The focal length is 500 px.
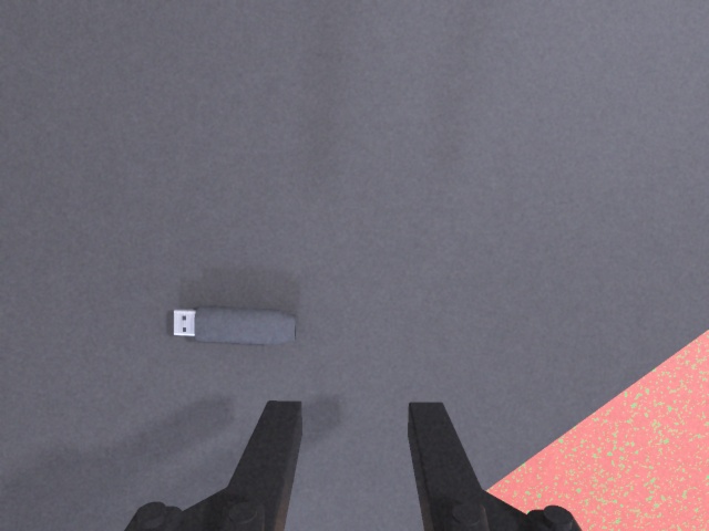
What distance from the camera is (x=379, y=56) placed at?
14.1cm

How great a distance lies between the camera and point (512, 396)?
0.164 m

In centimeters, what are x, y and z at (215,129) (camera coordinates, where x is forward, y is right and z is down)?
(14.4, -4.0, -3.9)

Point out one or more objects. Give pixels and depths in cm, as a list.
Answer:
- plug (235, 324): 14.8 cm

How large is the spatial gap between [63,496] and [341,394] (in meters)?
0.099

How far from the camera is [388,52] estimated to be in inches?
5.56

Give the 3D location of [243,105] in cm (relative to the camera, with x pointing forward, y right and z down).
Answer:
(14.3, -3.2, -4.5)

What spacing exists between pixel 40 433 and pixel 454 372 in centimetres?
13.5

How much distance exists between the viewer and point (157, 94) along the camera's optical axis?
141 mm

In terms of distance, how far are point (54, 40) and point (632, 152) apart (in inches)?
6.57

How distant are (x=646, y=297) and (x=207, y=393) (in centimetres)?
14.2

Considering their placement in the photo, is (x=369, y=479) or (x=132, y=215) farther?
(x=369, y=479)

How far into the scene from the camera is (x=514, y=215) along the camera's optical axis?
0.152 meters

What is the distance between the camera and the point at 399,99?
144mm

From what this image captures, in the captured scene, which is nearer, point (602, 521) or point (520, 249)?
point (520, 249)

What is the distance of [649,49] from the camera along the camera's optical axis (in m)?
0.143

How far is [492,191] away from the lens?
0.150 m
